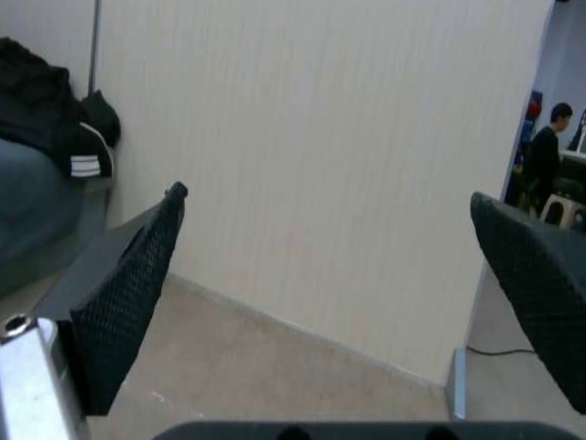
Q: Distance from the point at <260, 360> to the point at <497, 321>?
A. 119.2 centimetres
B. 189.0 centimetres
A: A
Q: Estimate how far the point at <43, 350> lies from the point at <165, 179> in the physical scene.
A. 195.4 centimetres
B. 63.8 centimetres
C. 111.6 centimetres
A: C
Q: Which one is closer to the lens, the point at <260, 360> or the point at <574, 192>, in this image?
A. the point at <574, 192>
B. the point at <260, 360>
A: B
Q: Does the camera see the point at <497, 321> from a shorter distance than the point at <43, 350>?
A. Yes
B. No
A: B
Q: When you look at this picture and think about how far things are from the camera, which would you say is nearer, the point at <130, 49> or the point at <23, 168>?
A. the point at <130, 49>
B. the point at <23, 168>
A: B
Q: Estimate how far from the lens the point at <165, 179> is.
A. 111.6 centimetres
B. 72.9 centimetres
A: A
